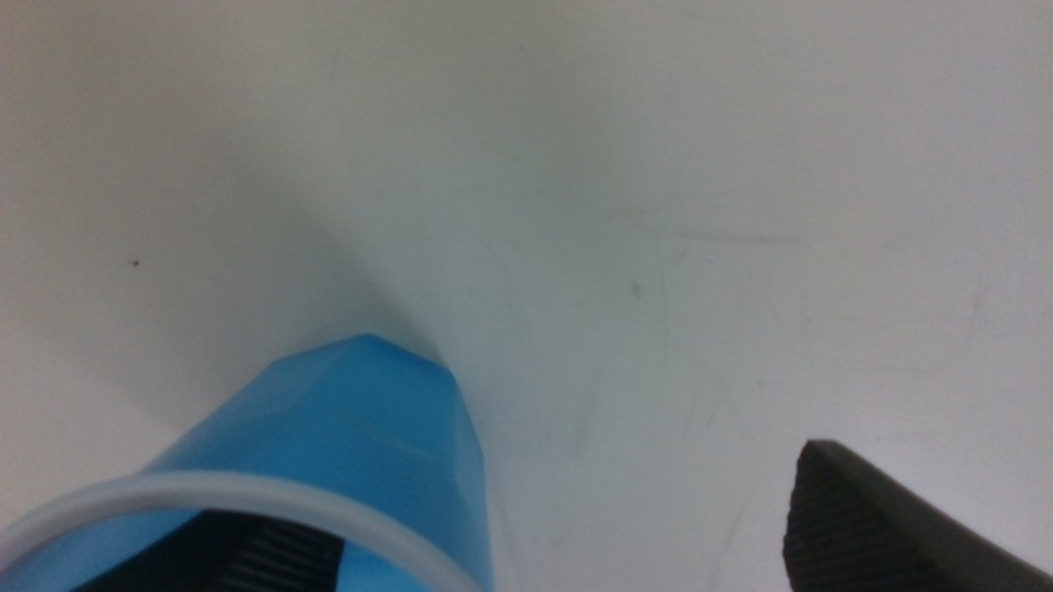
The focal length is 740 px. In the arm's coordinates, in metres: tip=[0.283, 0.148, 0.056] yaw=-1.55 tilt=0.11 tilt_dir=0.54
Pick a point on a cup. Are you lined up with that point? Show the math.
Cup: at (356, 436)
Spot straight below the gripper: (569, 389)
Error right in the image ≈ -0.036 m
Error up in the image ≈ 0.005 m (measured parallel to the ground, though from here the point appears below the landing spot)
Image right, in the arm's axes = (cos(yaw), sin(yaw)) = (cos(-1.55), sin(-1.55)) = (0.021, -1.000)
Image up, in the arm's axes = (-sin(yaw), cos(yaw)) = (1.000, 0.021)
Move = error right × image right + error up × image up = -0.036 × (0.021, -1.000) + 0.005 × (1.000, 0.021) = (0.004, 0.036) m
Goal = tip + move = (0.283, 0.148) + (0.004, 0.036) = (0.287, 0.184) m
Length of the move = √(0.004² + 0.036²) = 0.036 m
Lined up (within 0.02 m)? 0.036 ≥ 0.02, so no
